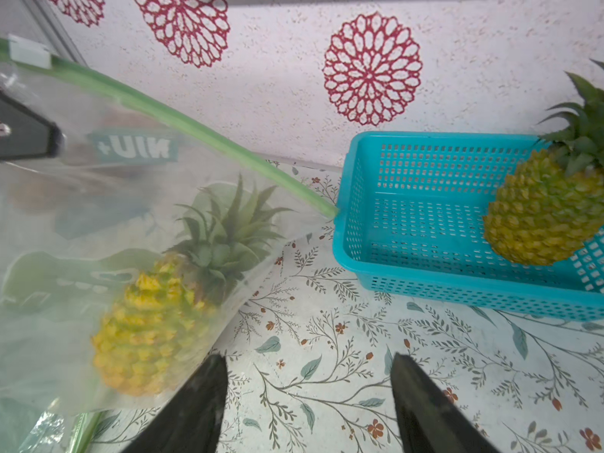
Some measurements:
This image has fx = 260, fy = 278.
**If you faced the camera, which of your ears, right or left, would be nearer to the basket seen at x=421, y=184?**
left

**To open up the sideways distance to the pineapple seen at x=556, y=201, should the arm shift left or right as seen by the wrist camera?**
left

